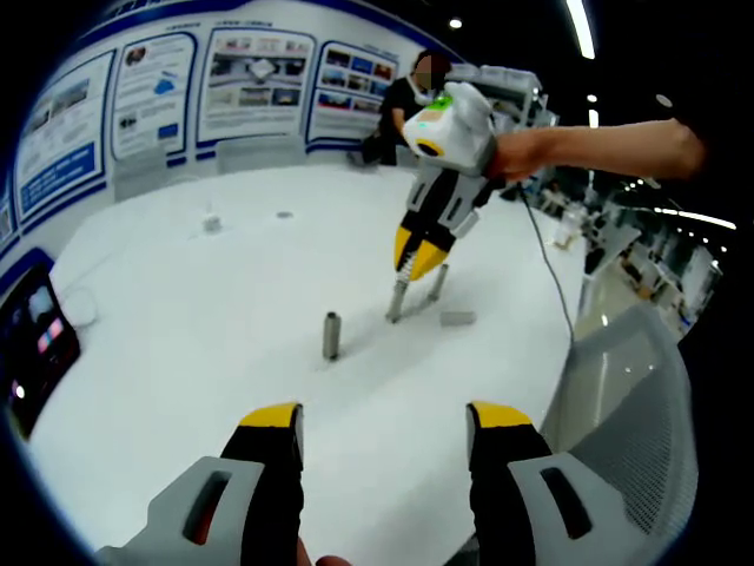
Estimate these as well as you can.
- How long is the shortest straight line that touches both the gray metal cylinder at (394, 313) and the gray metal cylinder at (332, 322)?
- 84 mm.
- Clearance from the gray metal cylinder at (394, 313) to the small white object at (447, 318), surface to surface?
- 57 mm.
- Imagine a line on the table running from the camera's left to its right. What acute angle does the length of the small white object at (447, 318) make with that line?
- 6°.
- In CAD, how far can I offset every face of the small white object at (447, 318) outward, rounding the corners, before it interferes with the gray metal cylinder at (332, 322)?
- 144 mm.
